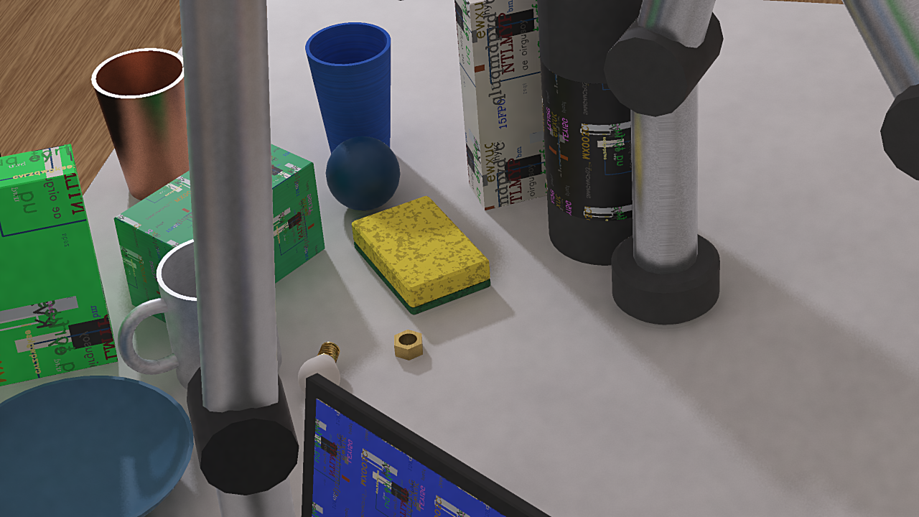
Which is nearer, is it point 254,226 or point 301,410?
point 254,226

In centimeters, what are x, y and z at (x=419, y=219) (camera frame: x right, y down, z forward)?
(-2.9, -2.9, 144.0)

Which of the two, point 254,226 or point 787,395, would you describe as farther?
point 787,395

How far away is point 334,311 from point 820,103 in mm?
450

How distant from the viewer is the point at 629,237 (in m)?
1.386

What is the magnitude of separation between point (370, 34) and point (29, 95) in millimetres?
2120

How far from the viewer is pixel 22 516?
1.242 metres

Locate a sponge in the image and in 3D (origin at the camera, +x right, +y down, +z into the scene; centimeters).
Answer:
(421, 255), at (-2.8, -0.2, 140.4)

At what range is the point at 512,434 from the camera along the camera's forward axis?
1.279 meters

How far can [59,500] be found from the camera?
4.108ft

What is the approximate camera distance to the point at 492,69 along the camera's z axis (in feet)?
4.641

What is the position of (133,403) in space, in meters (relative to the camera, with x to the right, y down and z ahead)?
(-0.218, 0.097, 1.300)

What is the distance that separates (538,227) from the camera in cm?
146.3

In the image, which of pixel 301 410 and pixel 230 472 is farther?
pixel 301 410

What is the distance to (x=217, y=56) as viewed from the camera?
938 millimetres

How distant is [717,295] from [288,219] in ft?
1.028

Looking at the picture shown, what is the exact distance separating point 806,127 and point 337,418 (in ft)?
2.185

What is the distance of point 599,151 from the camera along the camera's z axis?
1360mm
